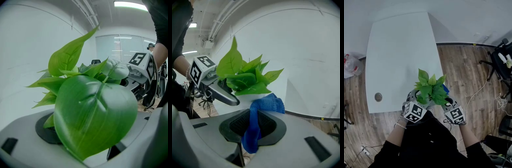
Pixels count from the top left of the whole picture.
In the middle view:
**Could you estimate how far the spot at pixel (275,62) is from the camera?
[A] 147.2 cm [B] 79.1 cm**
B

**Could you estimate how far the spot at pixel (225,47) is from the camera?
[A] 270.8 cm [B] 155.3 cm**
B

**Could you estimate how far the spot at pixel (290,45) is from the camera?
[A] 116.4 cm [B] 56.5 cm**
B

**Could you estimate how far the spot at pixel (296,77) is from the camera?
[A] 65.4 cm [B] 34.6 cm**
A

